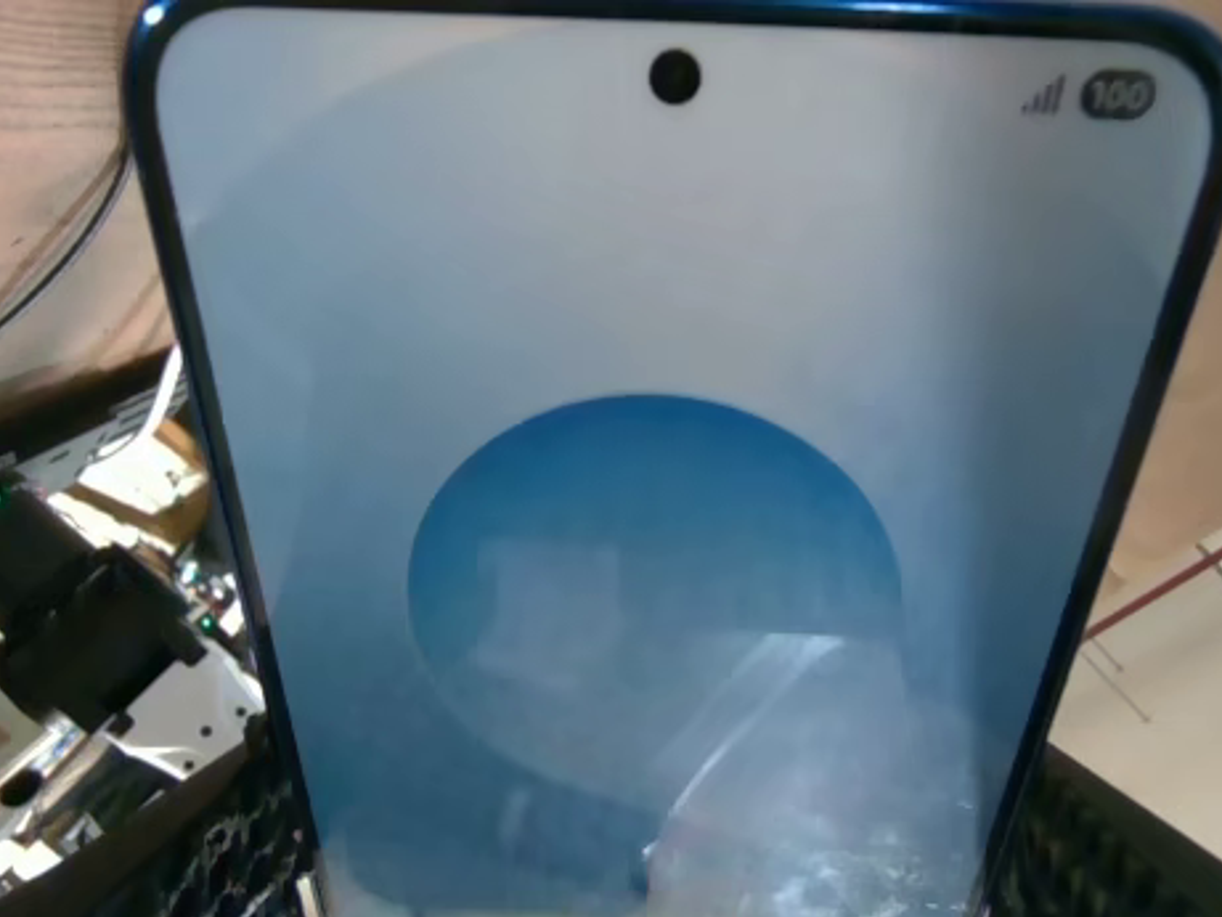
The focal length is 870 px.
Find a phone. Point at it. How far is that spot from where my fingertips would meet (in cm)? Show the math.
Where the fingertips would meet: at (643, 783), depth ~ 9.5 cm
Phone: at (685, 290), depth ~ 6.9 cm
Ahead = object depth - fingertip depth = 6.9 - 9.5 = -2.6 cm
Right of the fingertips ~ 0.4 cm
Down from the fingertips ~ -4.9 cm
Distance = sqrt(ahead**2 + right**2 + down**2) = sqrt((-2.6)**2 + 0.4**2 + (-4.9)**2) = 5.6 cm
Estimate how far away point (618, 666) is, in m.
0.09
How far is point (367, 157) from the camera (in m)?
0.07
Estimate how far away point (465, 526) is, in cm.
7.9
